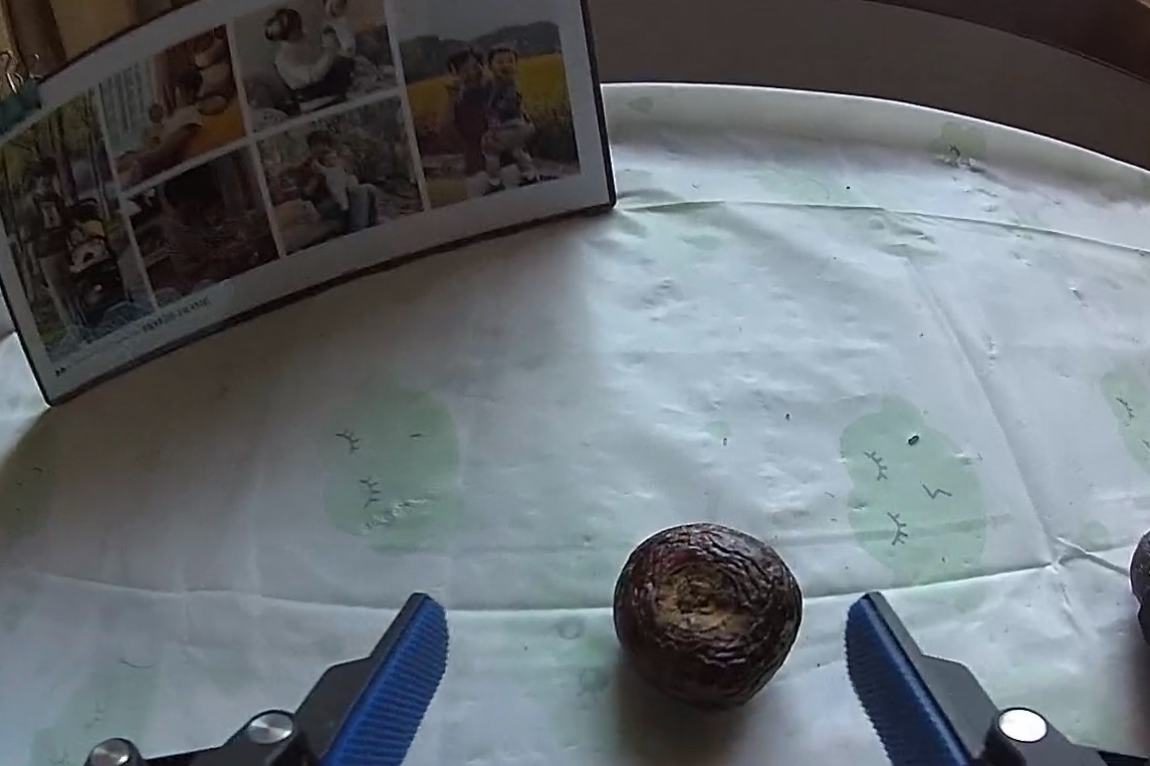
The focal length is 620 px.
Query: How wide is the dark wrinkled avocado @ <706, 600>, so I know how far to open the claw?
Result: Roughly 39 mm.
Query: I want to know how far the dark wrinkled avocado @ <706, 600> is from the camera.
Result: Close to 123 mm.
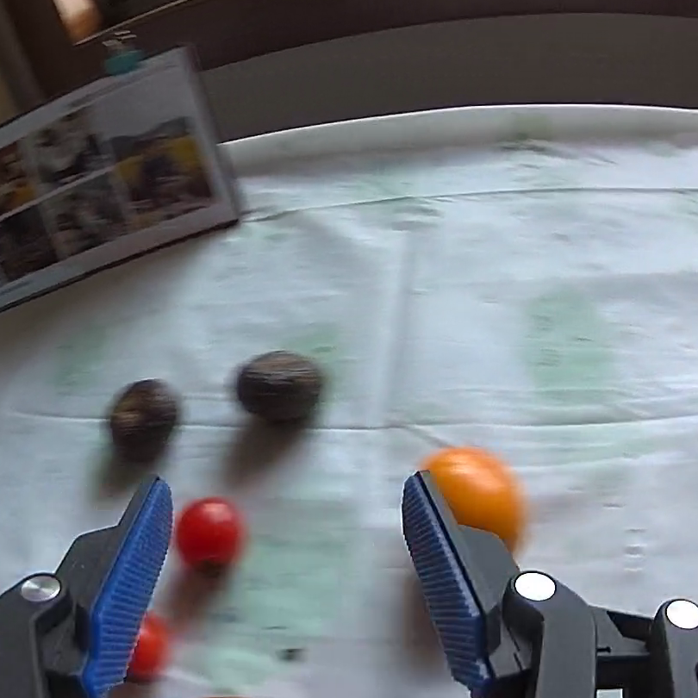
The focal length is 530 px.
Query: How wide is the small brown fruit @ <280, 384>, so I know how far to open the claw?
Result: Roughly 35 mm.
Query: I want to know how far the small brown fruit @ <280, 384> is from the camera.
Result: Close to 214 mm.
